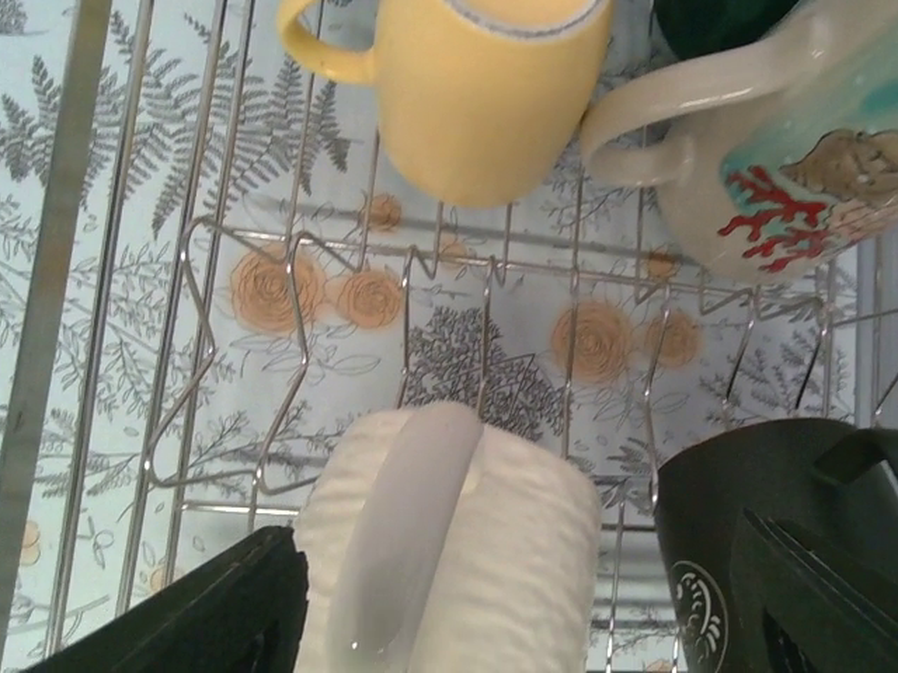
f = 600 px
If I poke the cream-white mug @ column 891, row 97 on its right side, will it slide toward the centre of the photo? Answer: yes
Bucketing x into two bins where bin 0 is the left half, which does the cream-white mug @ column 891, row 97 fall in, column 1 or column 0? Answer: column 1
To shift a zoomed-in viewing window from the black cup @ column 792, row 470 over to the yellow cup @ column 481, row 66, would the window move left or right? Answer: left
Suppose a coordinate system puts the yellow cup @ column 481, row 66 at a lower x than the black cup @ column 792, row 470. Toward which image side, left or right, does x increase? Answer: right
